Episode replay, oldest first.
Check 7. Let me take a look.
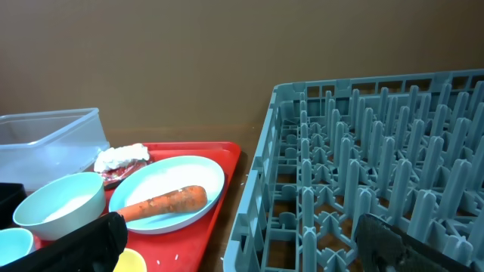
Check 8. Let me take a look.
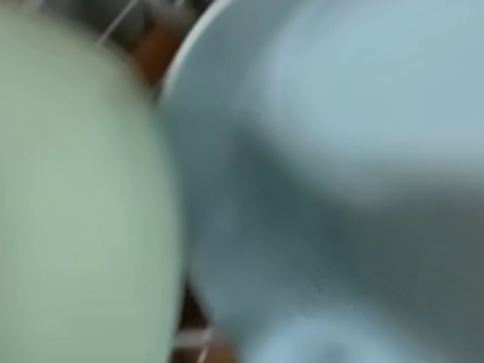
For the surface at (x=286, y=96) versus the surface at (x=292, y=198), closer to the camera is the surface at (x=286, y=96).
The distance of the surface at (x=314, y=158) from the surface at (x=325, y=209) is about 1.6 centimeters.
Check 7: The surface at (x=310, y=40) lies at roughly 52.6 centimeters from the camera.
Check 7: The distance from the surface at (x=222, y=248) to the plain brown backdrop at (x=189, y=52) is 45.3 centimeters.
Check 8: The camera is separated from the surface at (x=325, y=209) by 16.2 centimeters.
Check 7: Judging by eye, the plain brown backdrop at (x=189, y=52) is 58.7 centimeters from the camera.
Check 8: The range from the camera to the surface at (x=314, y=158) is 15.0 centimeters.
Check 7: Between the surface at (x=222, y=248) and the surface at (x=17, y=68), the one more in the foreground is the surface at (x=222, y=248).
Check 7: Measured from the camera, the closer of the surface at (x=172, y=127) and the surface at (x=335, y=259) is the surface at (x=335, y=259).
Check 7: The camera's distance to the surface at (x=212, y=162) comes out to 44.6 centimeters.
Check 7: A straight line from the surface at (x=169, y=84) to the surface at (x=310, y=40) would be 35.9 centimeters long.
